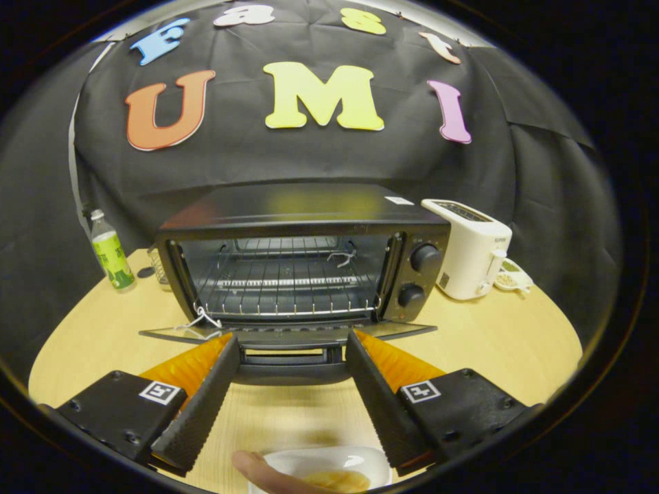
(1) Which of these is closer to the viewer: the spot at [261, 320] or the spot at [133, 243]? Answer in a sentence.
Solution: Pretty sure it's the spot at [261, 320].
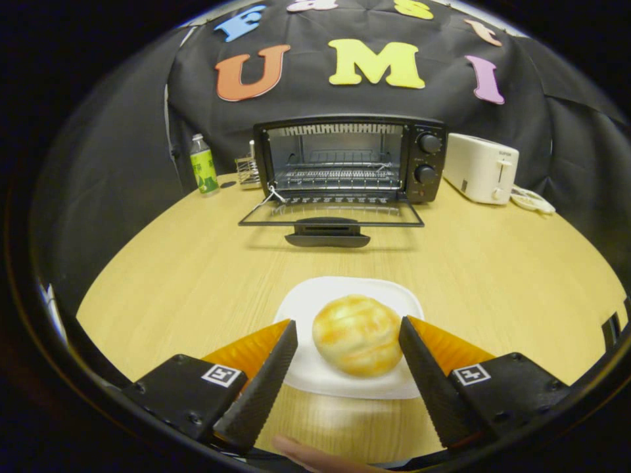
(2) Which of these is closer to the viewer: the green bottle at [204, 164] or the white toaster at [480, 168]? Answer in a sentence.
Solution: Pretty sure it's the white toaster.
